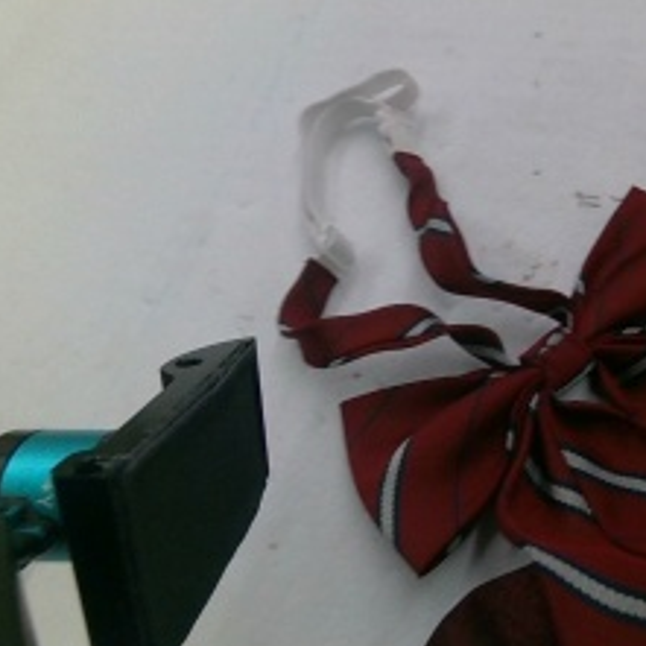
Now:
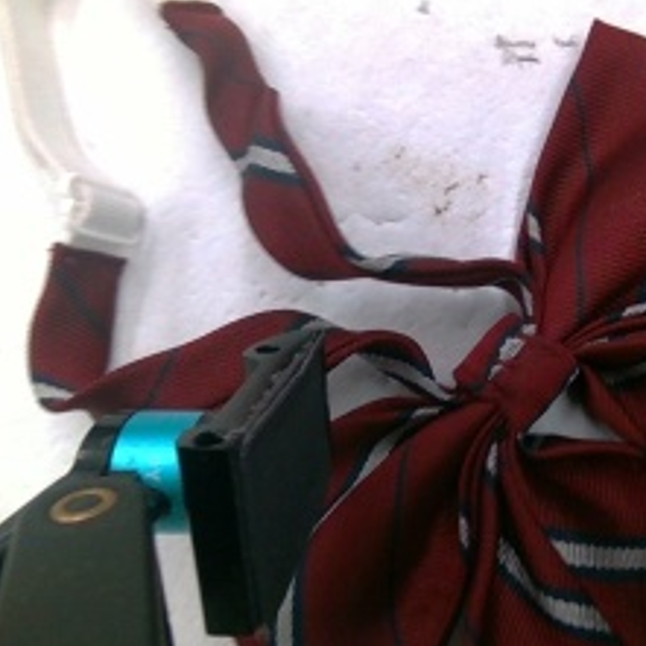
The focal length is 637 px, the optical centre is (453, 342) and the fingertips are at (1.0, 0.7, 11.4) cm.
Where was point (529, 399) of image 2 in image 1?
[562, 370]
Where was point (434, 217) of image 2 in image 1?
[523, 280]
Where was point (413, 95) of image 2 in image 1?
[522, 216]
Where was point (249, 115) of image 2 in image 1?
[430, 210]
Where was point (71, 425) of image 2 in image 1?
[289, 346]
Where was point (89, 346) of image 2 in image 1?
[308, 314]
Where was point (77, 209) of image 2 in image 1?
[326, 241]
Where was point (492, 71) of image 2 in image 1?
[571, 209]
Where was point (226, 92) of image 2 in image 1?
[419, 198]
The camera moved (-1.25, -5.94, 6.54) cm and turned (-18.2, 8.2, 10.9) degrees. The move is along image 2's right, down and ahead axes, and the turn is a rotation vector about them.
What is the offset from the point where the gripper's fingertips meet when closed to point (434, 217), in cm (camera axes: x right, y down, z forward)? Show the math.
Match in image 1: (523, 280)
Lens distortion: small
Corrected for the turn = (523, 280) rotated by (18.2, -8.2, -10.9) degrees = (399, 59)
Shift in y = 59 - 217 = -158 px
Pixels from centre = 59 - 342 = -283 px
Depth = (focal length · move down - pixels from centre · move ahead) / shift = (637 · (-5.94) - (-283) · 6.54) / (-158) = (-3783.78 - (-1850.82)) / (-158) = -1932.96 / (-158) = 12.2 cm
Right of the camera = (x - centre x) · depth / focal length = (434 - 453) · 12.2 / 637 = -0.4 cm
Down from the camera = (y - centre y) · depth / focal length = (217 - 342) · 12.2 / 637 = -2.4 cm
Offset = (right, down, depth) - fingertips = (-0.4, -2.4, 12.2) - (1.0, 0.7, 11.4) = (-1.4, -3.1, 0.8) cm
If I closed now, would that point be between the fingertips? no
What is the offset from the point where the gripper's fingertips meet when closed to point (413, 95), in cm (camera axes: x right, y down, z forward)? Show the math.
Match in image 1: (522, 216)
Lens distortion: small
Corrected for the turn = (522, 216) rotated by (18.2, -8.2, -10.9) degrees = (384, -19)
Shift in y = -19 - 95 = -114 px
Pixels from centre = -19 - 342 = -361 px
Depth = (focal length · move down - pixels from centre · move ahead) / shift = (637 · (-5.94) - (-361) · 6.54) / (-114) = (-3783.78 - (-2360.94)) / (-114) = -1422.84 / (-114) = 12.5 cm
Right of the camera = (x - centre x) · depth / focal length = (413 - 453) · 12.5 / 637 = -0.8 cm
Down from the camera = (y - centre y) · depth / focal length = (95 - 342) · 12.5 / 637 = -4.8 cm
Offset = (right, down, depth) - fingertips = (-0.8, -4.8, 12.5) - (1.0, 0.7, 11.4) = (-1.8, -5.5, 1.1) cm
If I closed now, would that point be between the fingertips? no
